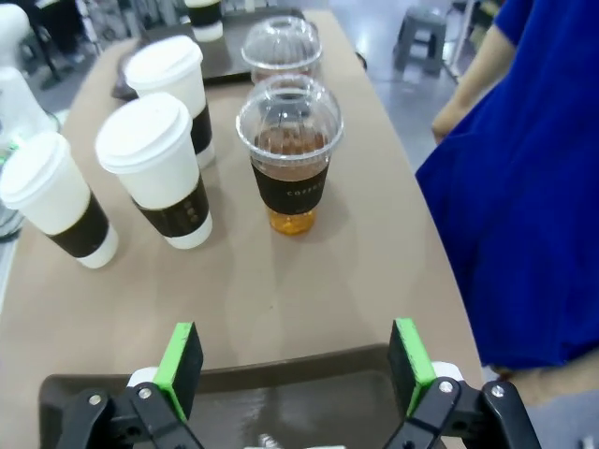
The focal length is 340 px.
Operator: Quick one: depth of point [465, 63]?
Robot: 2.19 m
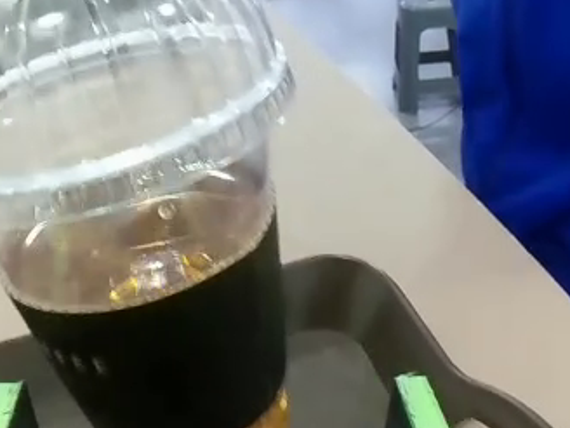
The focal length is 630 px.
Operator: Quick one: depth of point [33, 301]?
Robot: 0.13 m
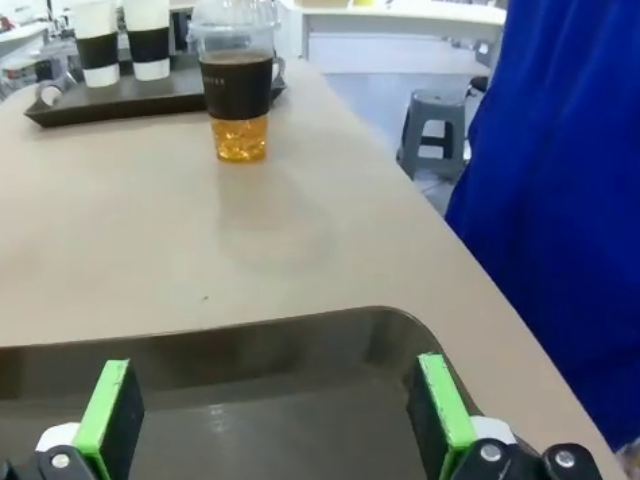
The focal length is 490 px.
Operator: Quick one: depth of point [78, 364]?
Robot: 0.24 m
